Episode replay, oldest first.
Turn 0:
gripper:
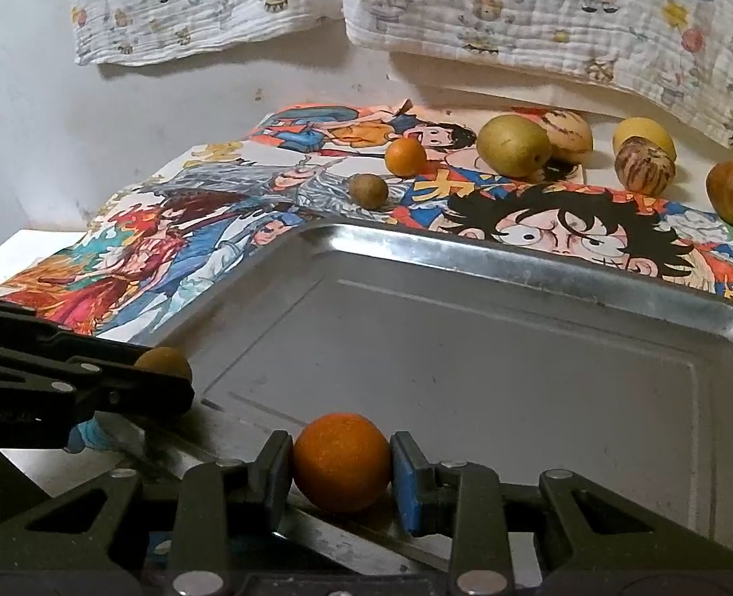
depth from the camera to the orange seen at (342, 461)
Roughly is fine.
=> 13 cm.
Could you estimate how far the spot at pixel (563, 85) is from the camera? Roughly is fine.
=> 45 cm.
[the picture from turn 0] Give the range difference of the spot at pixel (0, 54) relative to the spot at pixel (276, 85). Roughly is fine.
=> 15 cm.
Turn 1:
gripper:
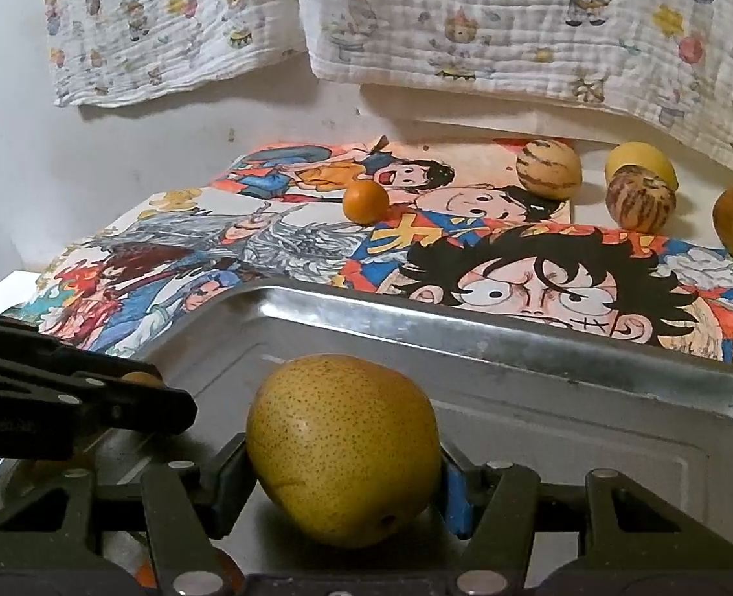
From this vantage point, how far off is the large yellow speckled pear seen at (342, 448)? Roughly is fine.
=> 11 cm.
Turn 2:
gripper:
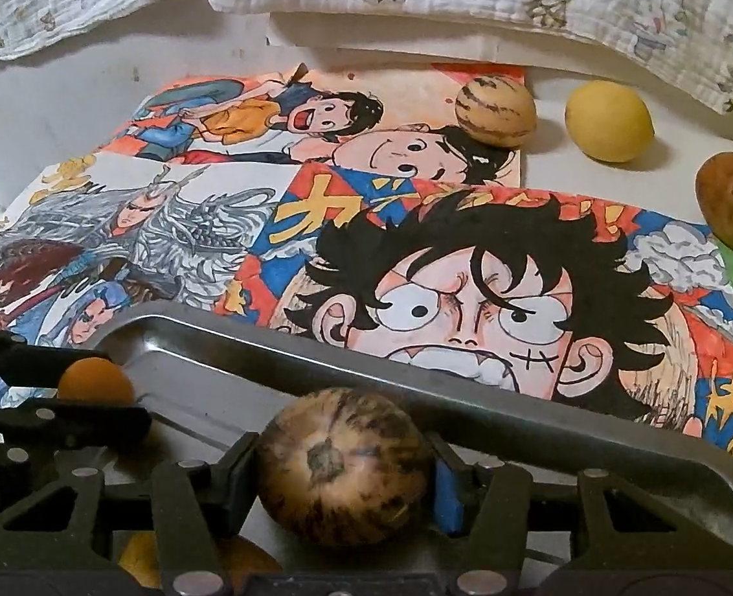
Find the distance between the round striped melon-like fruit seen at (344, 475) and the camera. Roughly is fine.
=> 11 cm.
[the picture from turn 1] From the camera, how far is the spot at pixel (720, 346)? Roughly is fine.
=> 20 cm.
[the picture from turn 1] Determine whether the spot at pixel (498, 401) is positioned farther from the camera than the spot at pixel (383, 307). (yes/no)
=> No.
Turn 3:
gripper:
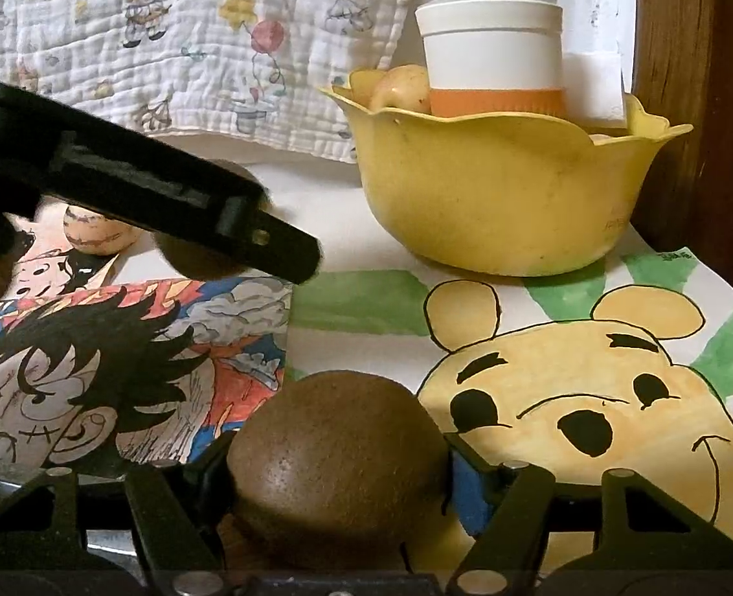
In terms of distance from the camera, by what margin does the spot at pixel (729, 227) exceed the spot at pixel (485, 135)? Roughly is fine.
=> 9 cm.
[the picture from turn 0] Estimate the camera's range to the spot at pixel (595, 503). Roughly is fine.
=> 8 cm.
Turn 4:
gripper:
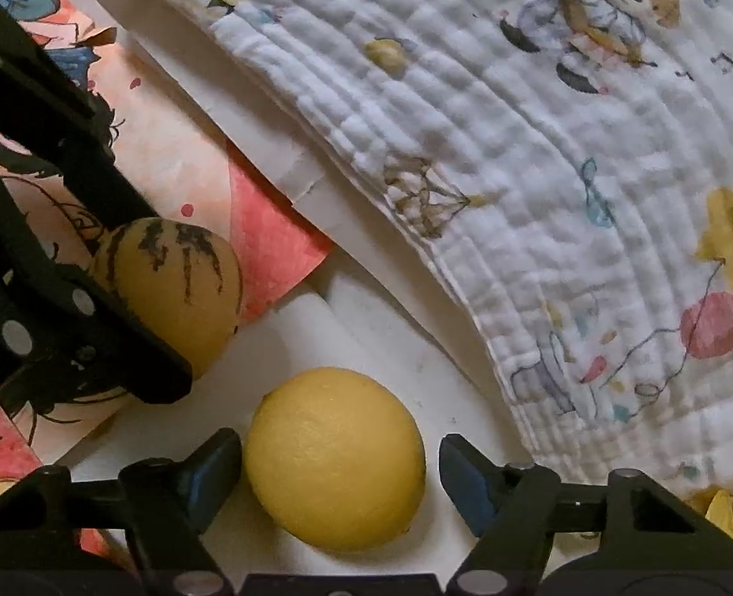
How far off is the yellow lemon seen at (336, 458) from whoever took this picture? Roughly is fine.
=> 13 cm.
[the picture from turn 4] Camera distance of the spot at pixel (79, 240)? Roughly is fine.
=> 17 cm.
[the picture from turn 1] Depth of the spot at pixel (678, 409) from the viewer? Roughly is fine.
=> 17 cm.
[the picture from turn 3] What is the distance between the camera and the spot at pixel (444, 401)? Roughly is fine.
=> 19 cm.
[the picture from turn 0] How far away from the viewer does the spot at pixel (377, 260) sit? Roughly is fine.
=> 30 cm.
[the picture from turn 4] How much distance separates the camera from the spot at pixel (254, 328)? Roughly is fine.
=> 20 cm.
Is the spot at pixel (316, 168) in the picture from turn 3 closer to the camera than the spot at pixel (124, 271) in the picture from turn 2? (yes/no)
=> No.
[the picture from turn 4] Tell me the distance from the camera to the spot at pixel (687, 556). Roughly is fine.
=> 5 cm.
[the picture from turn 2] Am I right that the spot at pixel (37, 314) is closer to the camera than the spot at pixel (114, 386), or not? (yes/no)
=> No.
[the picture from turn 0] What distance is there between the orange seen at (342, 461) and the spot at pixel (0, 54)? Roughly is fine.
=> 118 cm.
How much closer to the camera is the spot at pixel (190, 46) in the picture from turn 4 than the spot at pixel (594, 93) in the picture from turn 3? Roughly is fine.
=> 6 cm.
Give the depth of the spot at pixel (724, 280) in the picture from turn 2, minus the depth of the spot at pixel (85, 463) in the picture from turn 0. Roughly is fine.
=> 3 cm.
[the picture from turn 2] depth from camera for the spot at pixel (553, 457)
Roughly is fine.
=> 16 cm.
